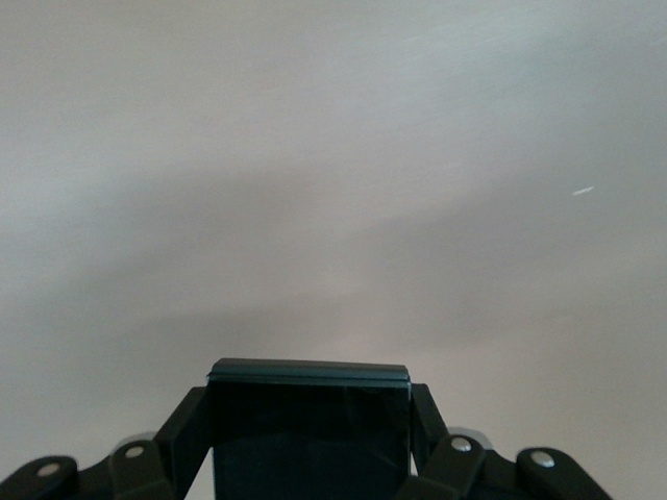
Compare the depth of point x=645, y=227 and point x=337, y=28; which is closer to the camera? point x=337, y=28
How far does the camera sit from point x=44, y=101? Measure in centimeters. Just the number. 23.6
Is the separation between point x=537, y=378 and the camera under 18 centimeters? No.
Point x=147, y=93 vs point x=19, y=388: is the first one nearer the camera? Yes.
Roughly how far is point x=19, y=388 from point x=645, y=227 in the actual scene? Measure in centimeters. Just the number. 46.7
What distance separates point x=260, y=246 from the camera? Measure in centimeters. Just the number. 27.2
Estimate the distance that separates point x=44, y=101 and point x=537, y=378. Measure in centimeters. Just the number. 39.5
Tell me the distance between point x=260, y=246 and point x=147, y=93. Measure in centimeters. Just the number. 11.5
